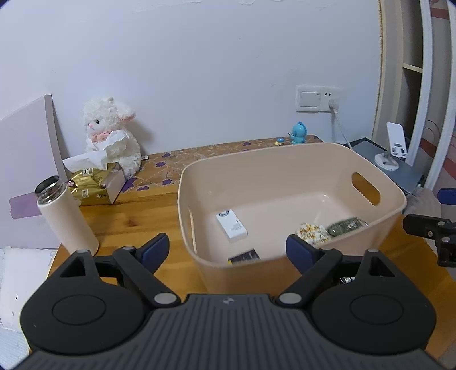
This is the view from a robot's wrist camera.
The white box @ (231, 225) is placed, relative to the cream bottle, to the right in this shot.
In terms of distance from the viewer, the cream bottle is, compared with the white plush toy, closer.
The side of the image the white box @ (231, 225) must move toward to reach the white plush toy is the left.
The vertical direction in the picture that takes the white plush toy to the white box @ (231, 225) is down.
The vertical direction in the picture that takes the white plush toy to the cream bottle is down.
